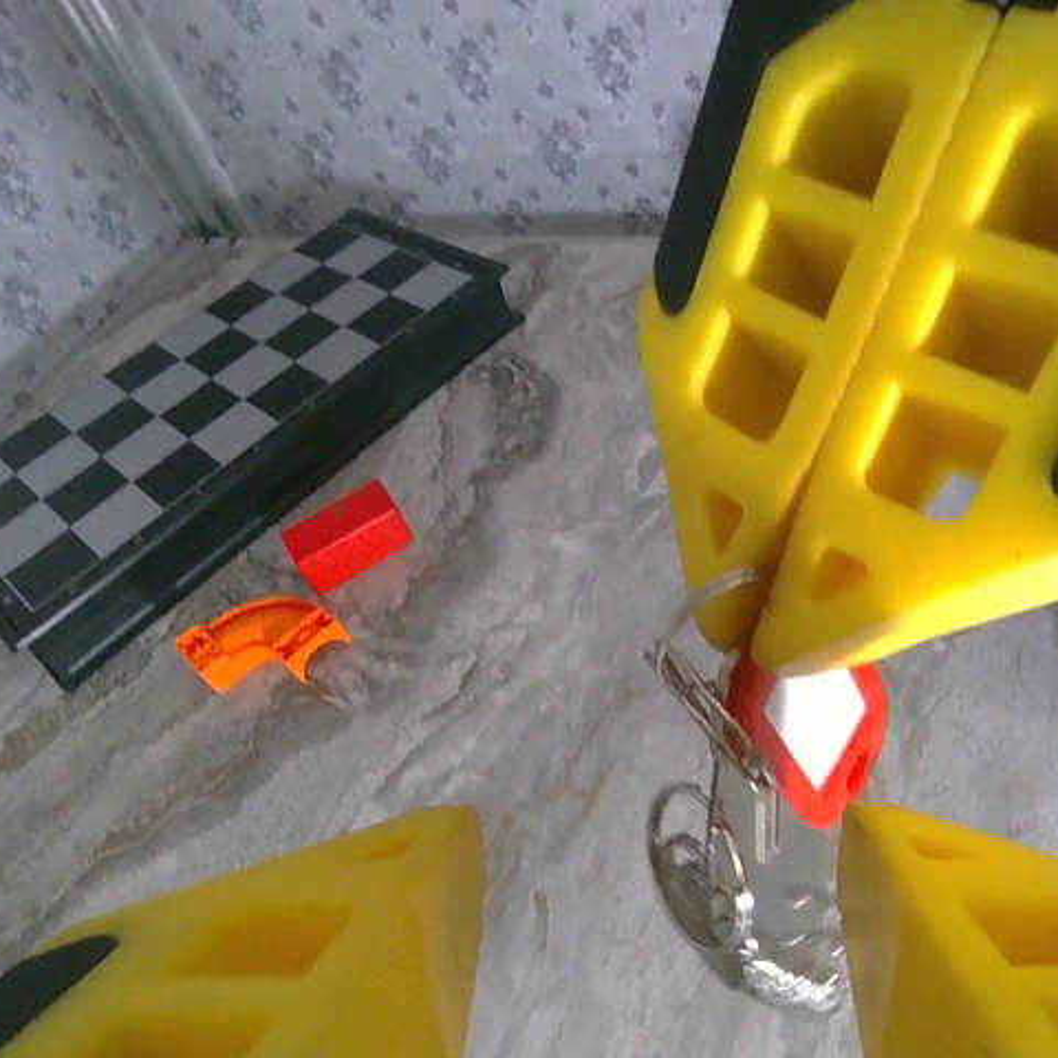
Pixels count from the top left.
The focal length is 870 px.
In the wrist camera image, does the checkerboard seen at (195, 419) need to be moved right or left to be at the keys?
right

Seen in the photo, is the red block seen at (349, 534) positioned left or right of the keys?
left

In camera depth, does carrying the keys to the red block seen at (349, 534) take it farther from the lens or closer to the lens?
farther

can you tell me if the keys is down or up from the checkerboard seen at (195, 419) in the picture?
down

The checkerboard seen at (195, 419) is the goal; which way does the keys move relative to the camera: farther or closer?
farther

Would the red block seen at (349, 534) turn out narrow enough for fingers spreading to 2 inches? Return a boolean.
true

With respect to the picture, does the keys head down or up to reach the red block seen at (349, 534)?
up

